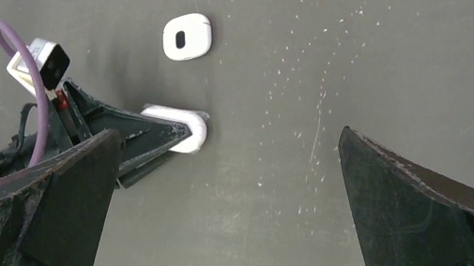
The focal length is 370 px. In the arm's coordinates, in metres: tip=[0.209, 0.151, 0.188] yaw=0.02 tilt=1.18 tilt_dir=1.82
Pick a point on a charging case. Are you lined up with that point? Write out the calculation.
Charging case: pixel (188, 33)
Going straight down, the gripper lands at: (335, 159)
Gap right in the image ≈ -0.131 m
Gap up in the image ≈ 0.125 m
Image right, in the arm's axes = (cos(yaw), sin(yaw)) = (cos(0.02), sin(0.02)) = (1.000, 0.020)
Image up, in the arm's axes = (-sin(yaw), cos(yaw)) = (-0.020, 1.000)
Move = gap right · image right + gap up · image up = -0.131 · (1.000, 0.020) + 0.125 · (-0.020, 1.000) = (-0.134, 0.122) m
Goal = tip + move = (0.209, 0.151) + (-0.134, 0.122) = (0.075, 0.273) m
Length of the move = √((-0.134)² + 0.122²) = 0.181 m
Lined up (within 0.02 m)? 0.181 ≥ 0.02, so no
